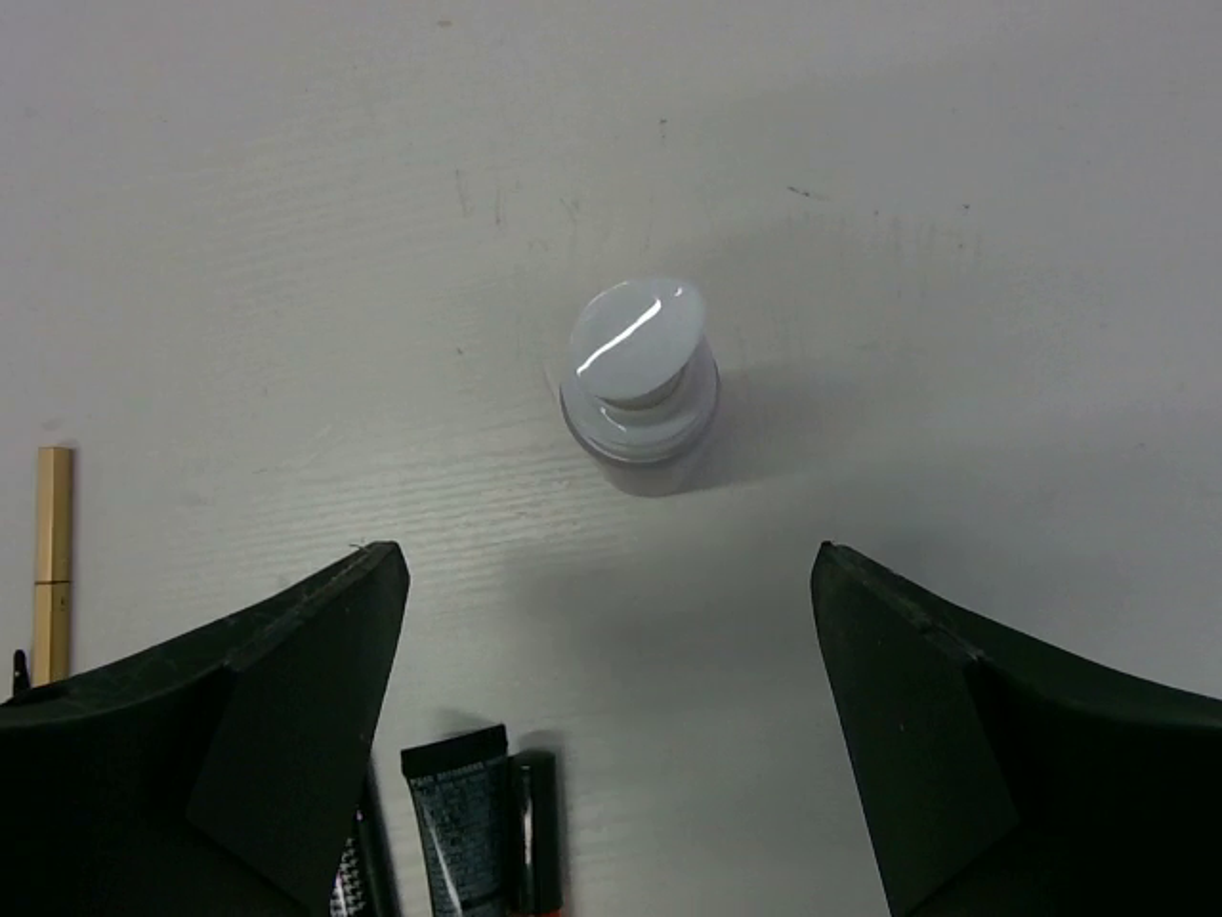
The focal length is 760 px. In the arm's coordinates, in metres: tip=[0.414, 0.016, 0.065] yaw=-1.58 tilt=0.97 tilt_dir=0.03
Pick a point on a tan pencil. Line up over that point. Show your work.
Tan pencil: pixel (52, 577)
Spot straight below the gripper: (620, 556)
Offset right in the picture ≈ -0.169 m
Offset up in the picture ≈ -0.007 m
Picture right, in the arm's axes = (cos(yaw), sin(yaw)) = (cos(-1.58), sin(-1.58)) = (-0.009, -1.000)
Picture up, in the arm's axes = (-sin(yaw), cos(yaw)) = (1.000, -0.009)
Move = offset right · picture right + offset up · picture up = -0.169 · (-0.009, -1.000) + (-0.007) · (1.000, -0.009) = (-0.005, 0.169) m
Target = tip + move = (0.414, 0.016) + (-0.005, 0.169) = (0.409, 0.185) m
Length of the move = √((-0.005)² + 0.169²) = 0.169 m
Lined up already (within 0.02 m)? 0.169 ≥ 0.02, so no
